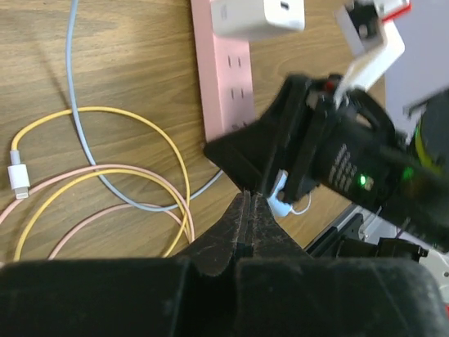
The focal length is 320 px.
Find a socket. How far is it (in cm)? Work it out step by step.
Location: (224, 58)
Edge pixels: (197, 52), (249, 47)
Apparent size = sqrt((249 - 197)**2 + (52 - 47)**2) = 52 px
Real size ~ 4.7 cm
Distance = focal length * real size / apparent size = 320 * 4.7 / 52 = 28.9 cm
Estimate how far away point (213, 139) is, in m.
0.277
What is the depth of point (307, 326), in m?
0.030
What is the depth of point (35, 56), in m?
0.201
